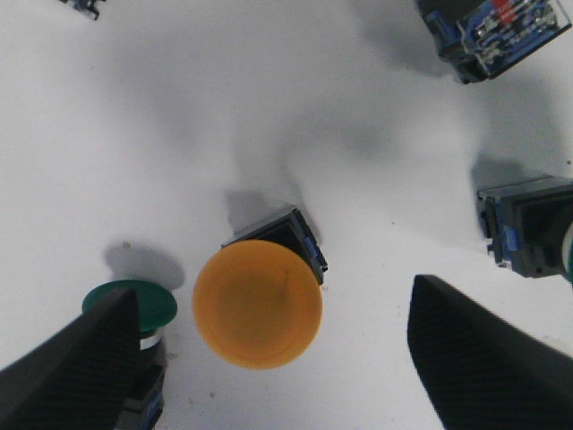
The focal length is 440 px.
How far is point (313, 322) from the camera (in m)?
0.129
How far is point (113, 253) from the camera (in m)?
0.217
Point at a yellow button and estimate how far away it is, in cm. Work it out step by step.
Position in the image: (257, 300)
Opposite edges: (192, 304), (320, 304)
Span in the image = 320 − 192 = 128 px
True span ≈ 3.8 cm
Depth = focal length × true span ÷ span in the image = 440 × 3.8 ÷ 128 = 13.1 cm
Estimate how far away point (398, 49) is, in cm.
19.2
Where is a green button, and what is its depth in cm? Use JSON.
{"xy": [156, 300], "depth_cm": 19.2}
